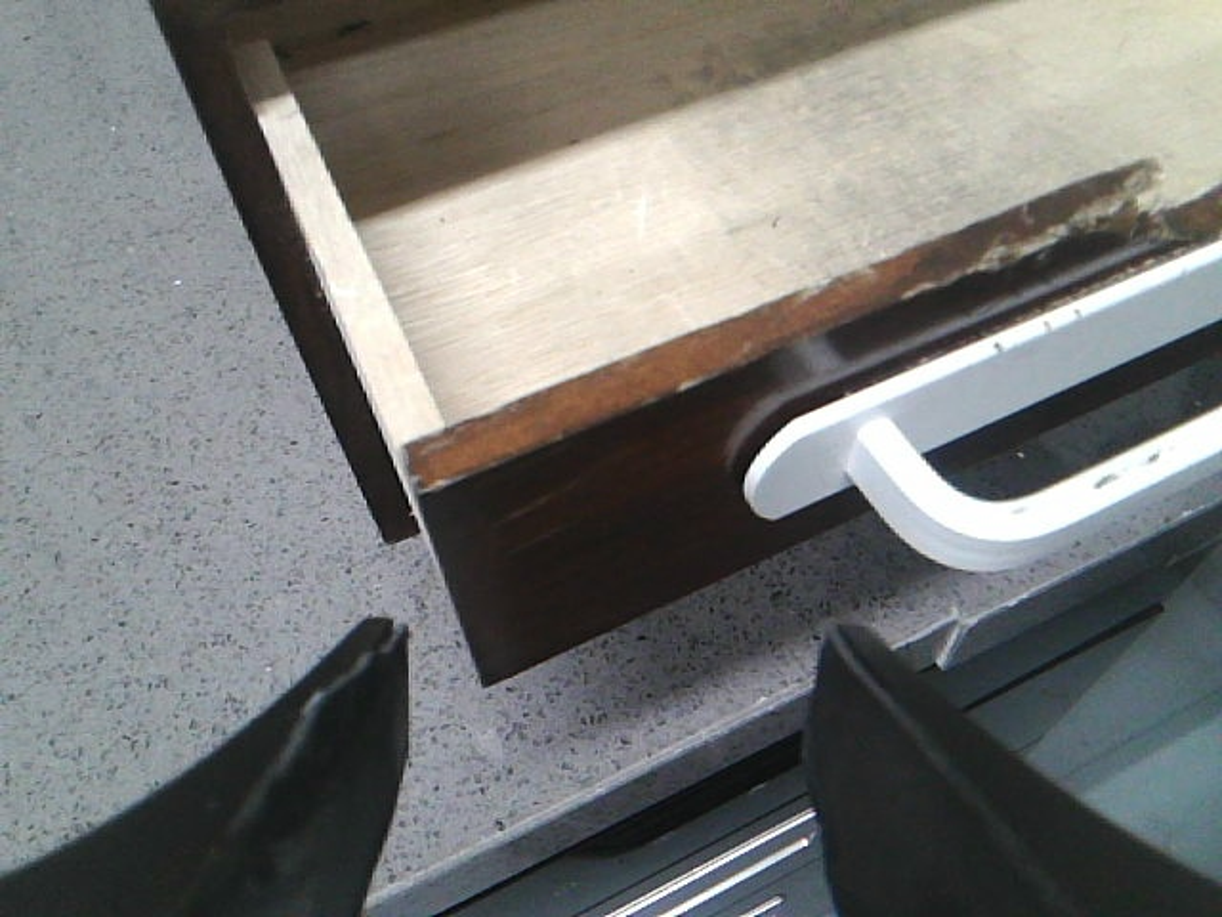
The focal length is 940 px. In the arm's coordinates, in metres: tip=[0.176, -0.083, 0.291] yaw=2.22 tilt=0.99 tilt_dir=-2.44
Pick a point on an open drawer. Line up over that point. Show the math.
Open drawer: pixel (571, 514)
Where the gripper would land: below the image
Error right in the image ~ -0.008 m
Error up in the image ~ 0.036 m
Image right, in the arm's axes = (cos(yaw), sin(yaw)) = (cos(2.22), sin(2.22)) = (-0.605, 0.797)
Image up, in the arm's axes = (-sin(yaw), cos(yaw)) = (-0.797, -0.605)
Move = error right * image right + error up * image up = -0.008 * (-0.605, 0.797) + 0.036 * (-0.797, -0.605) = (-0.024, -0.028) m
New position = tip + move = (0.176, -0.083) + (-0.024, -0.028) = (0.152, -0.111) m
Distance to move = sqrt((-0.024)**2 + (-0.028)**2) = 0.037 m
Lined up already (within 0.02 m)? 0.037 >= 0.02, so no
